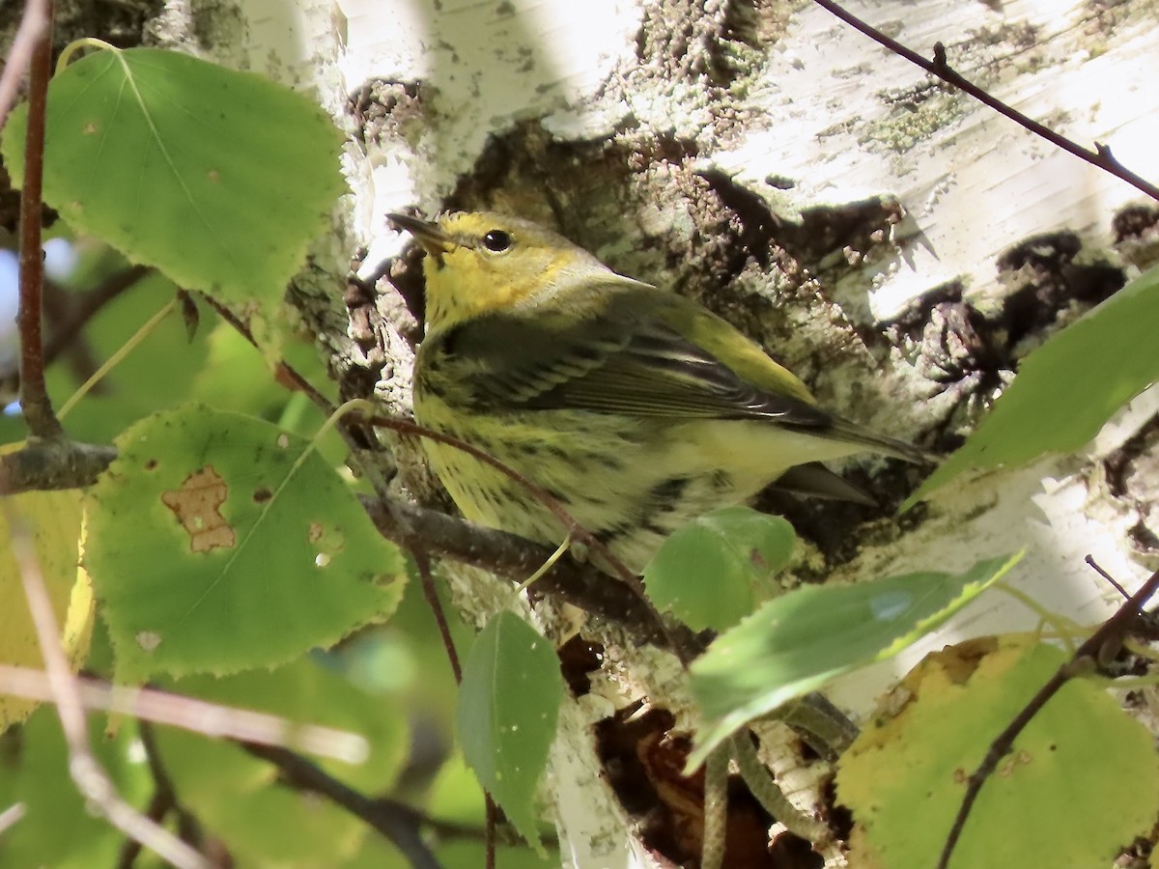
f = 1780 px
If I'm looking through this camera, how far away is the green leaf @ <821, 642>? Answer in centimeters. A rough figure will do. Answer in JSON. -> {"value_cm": 28}
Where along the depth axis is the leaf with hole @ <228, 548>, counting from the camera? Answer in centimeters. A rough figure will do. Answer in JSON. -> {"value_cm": 34}
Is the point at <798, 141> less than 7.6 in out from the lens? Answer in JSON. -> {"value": false}
